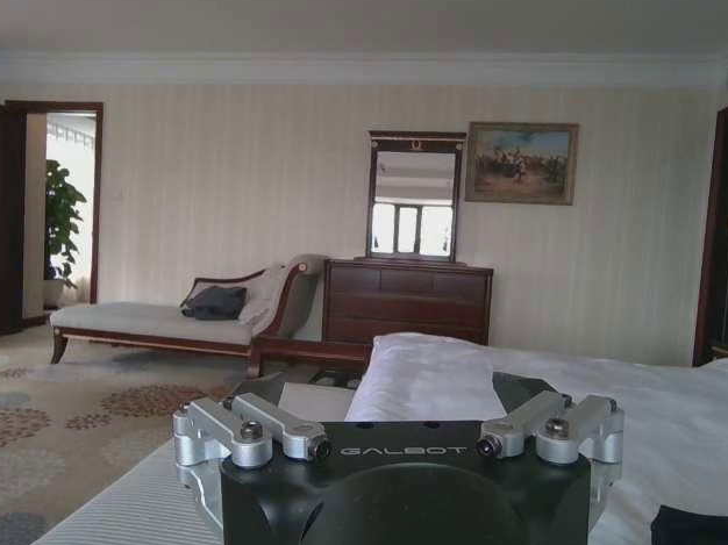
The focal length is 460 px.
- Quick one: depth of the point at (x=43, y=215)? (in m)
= 4.46
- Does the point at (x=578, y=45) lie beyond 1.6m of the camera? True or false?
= True.
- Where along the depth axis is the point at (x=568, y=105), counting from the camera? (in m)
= 3.47
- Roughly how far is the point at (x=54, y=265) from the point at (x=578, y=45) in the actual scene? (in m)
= 5.53
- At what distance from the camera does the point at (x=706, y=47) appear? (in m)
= 3.18
